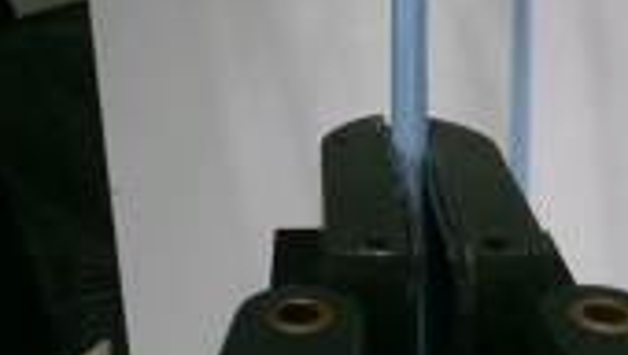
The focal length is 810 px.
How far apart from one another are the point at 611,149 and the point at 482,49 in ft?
0.165

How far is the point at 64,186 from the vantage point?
31.1 centimetres

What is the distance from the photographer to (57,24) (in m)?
0.348

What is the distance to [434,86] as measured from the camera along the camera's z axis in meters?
0.248

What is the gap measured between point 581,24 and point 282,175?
104 millimetres

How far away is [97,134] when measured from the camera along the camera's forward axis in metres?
0.317

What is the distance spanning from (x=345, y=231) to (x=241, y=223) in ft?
0.546

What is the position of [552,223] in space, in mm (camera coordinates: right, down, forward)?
(67, 13, 223)

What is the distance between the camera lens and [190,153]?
25.8 cm

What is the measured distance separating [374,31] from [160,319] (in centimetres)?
11.2

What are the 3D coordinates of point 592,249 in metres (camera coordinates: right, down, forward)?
(0.076, 0.019, 0.218)

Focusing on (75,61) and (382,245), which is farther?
(75,61)

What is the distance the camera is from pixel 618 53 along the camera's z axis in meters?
0.238

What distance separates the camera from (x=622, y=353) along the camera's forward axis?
0.213ft

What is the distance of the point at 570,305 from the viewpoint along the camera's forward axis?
0.072 metres

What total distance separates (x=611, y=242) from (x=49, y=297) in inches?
7.64

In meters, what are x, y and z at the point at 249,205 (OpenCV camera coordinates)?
(-0.019, 0.008, 0.247)

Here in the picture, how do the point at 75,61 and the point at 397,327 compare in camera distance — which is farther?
the point at 75,61

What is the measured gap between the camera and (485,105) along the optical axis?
0.241 m
